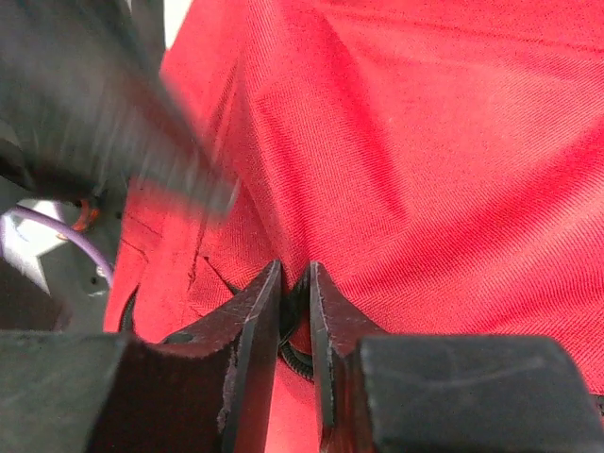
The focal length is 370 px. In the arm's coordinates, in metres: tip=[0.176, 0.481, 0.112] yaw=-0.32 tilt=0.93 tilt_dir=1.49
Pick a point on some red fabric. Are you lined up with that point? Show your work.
Red fabric: at (411, 143)
Where the gripper would land, going straight down: (305, 268)
Offset right in the image ≈ 0.043 m
Offset up in the image ≈ 0.057 m
Image right, in the arm's axes = (cos(yaw), sin(yaw)) = (cos(-0.32), sin(-0.32)) = (0.949, -0.315)
Image up, in the arm's axes = (-sin(yaw), cos(yaw)) = (0.315, 0.949)
Move = offset right · image right + offset up · image up = 0.043 · (0.949, -0.315) + 0.057 · (0.315, 0.949) = (0.059, 0.041) m
Goal = tip + move = (0.176, 0.481) + (0.059, 0.041) = (0.235, 0.522) m
Distance to move = √(0.059² + 0.041²) = 0.072 m
Lined up (within 0.02 m)? 0.072 ≥ 0.02, so no
